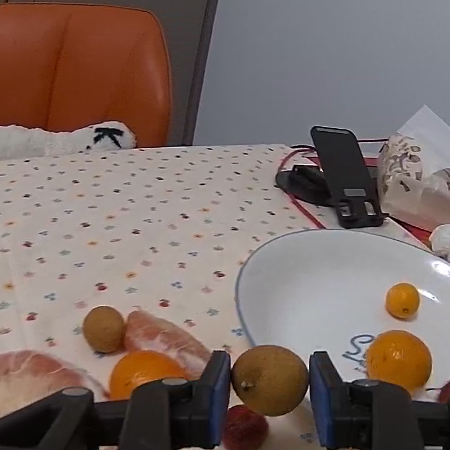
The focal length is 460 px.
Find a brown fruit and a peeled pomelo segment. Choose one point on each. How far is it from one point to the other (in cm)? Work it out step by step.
Brown fruit: at (268, 374), depth ≈ 14.1 cm
Peeled pomelo segment: at (146, 332), depth ≈ 24.0 cm
Offset across the image ≈ 6.8 cm
Depth offset = 24.0 − 14.1 = 9.9 cm
Total distance = √(offset across the image² + depth offset²) = √(6.8² + 9.9²) = 12.0 cm
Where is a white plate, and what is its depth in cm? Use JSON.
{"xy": [309, 290], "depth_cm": 31.8}
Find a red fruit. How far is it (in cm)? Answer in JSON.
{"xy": [244, 432], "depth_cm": 20.4}
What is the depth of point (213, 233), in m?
0.388
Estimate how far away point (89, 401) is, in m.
0.093
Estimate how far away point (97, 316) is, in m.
0.241
